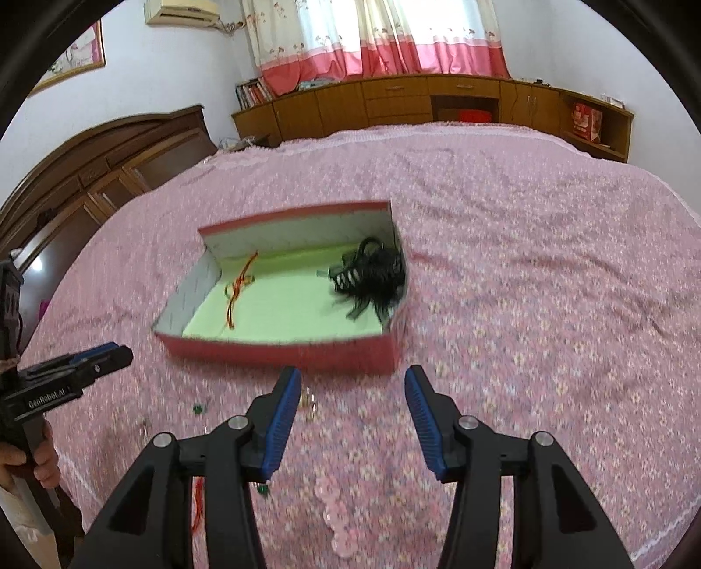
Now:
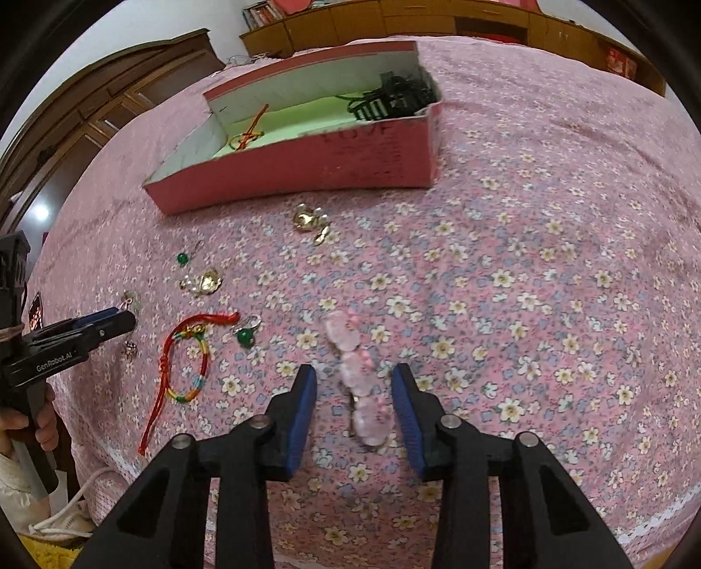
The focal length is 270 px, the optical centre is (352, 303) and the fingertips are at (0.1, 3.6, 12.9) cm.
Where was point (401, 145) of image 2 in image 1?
[371, 351]
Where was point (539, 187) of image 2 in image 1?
[484, 365]
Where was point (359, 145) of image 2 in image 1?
[337, 352]
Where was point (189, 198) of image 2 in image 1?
[195, 352]
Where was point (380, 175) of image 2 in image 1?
[354, 366]
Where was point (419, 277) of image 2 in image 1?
[382, 452]
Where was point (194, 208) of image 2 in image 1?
[199, 358]
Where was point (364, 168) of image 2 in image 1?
[342, 363]
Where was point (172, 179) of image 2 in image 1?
[180, 340]
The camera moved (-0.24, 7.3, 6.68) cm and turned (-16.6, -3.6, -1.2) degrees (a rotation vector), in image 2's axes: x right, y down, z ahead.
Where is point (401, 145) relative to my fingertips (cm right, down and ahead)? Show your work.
In image 1: (371, 351)
Lens distortion: too large to triangulate
Estimated depth ≈ 14.1 cm
Right of the camera ≈ 3.0 cm
Down from the camera ≈ -9.5 cm
Offset = (right, down, depth) − fingertips = (3.0, -9.5, 14.1) − (0.1, 3.6, 12.9) = (2.9, -13.1, 1.2) cm
Is that point where the fingertips would close? no
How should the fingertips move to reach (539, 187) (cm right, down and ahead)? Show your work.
In image 1: (484, 365)
Lens distortion: too large to triangulate
Estimated depth ≈ 13.7 cm
Right of the camera ≈ 12.6 cm
Down from the camera ≈ -7.8 cm
Offset = (right, down, depth) − fingertips = (12.6, -7.8, 13.7) − (0.1, 3.6, 12.9) = (12.5, -11.4, 0.8) cm
Is that point where the fingertips would close? no
